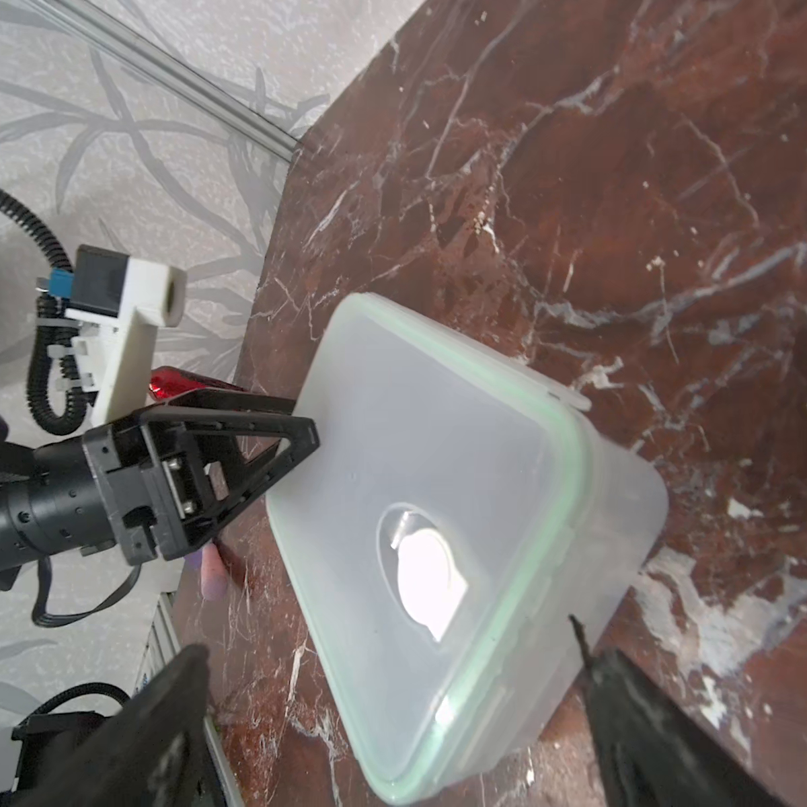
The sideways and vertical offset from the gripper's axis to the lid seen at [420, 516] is 1 cm to the right and 2 cm down.
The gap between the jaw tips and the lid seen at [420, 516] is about 7 cm.
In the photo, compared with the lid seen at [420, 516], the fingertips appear lower.
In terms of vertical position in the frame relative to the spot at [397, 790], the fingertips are further up.
